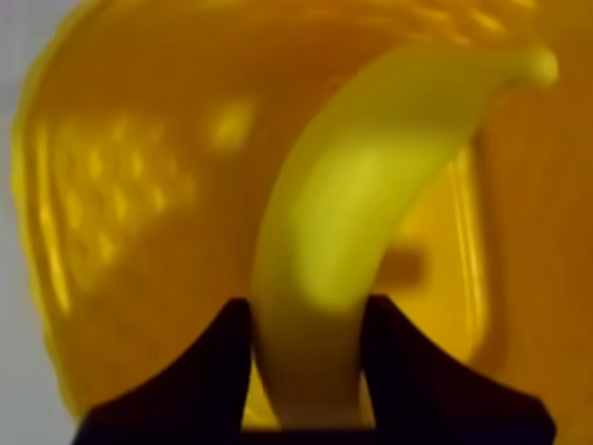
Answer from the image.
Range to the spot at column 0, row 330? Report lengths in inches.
10.5
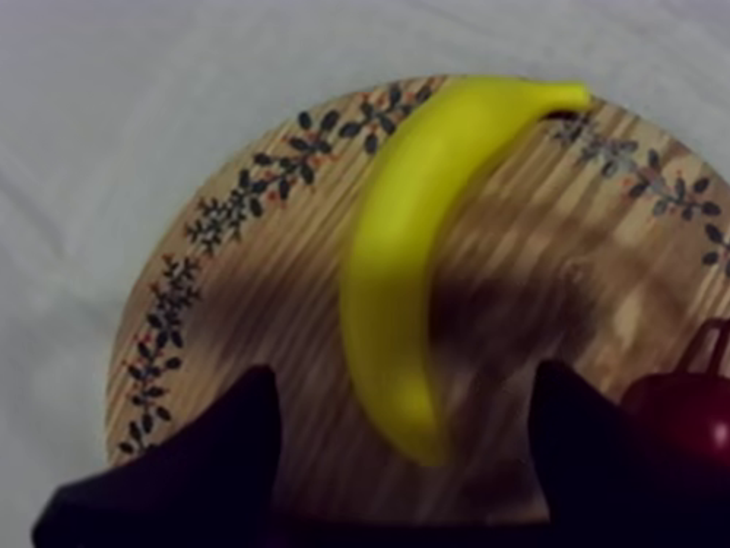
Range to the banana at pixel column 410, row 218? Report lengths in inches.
7.7
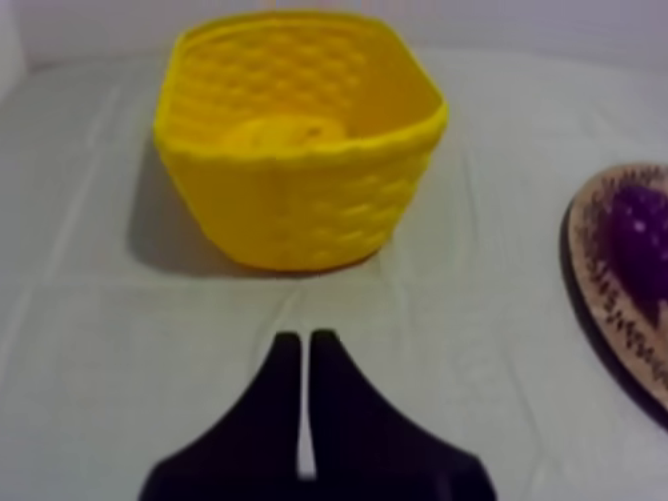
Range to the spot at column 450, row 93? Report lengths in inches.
23.0
